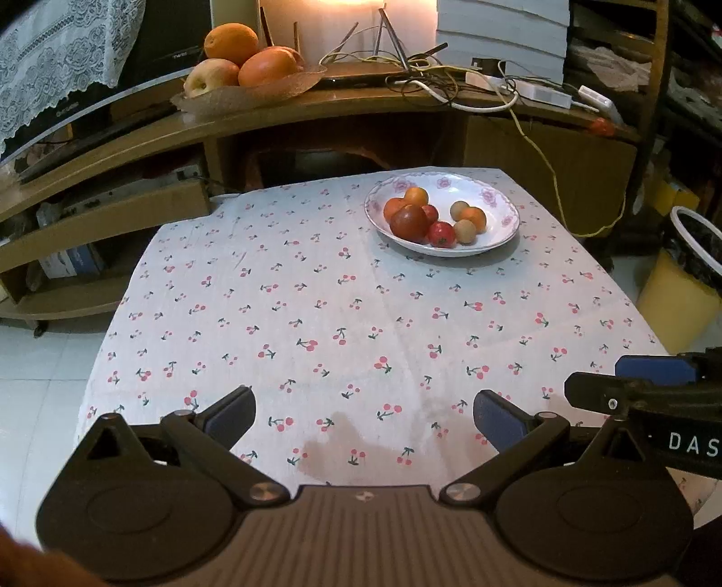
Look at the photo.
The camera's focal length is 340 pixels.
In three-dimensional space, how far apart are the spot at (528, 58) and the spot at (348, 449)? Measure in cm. 98.4
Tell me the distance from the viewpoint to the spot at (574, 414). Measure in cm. 22.1
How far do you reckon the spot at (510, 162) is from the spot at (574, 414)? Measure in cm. 46.9
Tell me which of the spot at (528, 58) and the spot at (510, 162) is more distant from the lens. spot at (528, 58)
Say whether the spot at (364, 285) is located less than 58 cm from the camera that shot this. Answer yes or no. yes
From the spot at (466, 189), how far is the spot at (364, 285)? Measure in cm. 21.6
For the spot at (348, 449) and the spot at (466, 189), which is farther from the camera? spot at (466, 189)
